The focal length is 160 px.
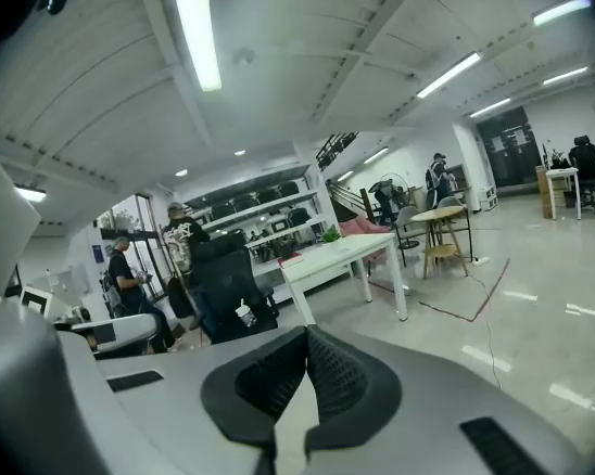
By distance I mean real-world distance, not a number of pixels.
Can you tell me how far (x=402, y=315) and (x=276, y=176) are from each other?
236.7 centimetres

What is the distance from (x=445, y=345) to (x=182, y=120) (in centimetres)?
364.6

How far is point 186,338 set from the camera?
2.208m

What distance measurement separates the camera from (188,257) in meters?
1.483

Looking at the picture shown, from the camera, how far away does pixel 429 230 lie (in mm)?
1616

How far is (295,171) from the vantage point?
8.289ft

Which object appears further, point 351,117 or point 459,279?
point 351,117

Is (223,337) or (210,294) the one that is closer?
(223,337)

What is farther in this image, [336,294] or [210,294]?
[336,294]

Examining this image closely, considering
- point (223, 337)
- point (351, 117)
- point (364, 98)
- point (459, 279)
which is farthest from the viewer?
point (351, 117)

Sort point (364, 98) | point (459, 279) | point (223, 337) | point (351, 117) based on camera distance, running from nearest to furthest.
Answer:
point (223, 337) → point (459, 279) → point (364, 98) → point (351, 117)

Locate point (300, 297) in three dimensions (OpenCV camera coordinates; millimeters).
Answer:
(15, 375, 987)

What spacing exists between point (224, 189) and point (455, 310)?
9.658 feet

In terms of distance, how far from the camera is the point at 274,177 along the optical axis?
2447 mm

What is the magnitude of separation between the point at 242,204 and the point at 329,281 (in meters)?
1.870

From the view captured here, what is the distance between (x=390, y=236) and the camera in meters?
1.109

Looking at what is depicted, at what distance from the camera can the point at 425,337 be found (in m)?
0.912

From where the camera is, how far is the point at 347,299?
76.57 inches

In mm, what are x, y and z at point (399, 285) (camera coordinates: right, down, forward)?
(810, 387, 1152)

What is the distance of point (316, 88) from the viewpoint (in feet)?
6.581

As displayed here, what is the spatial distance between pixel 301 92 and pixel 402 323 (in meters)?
3.214

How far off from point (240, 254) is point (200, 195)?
119.9 cm

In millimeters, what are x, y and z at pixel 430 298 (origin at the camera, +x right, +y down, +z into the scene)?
(1311, 607, 1283)
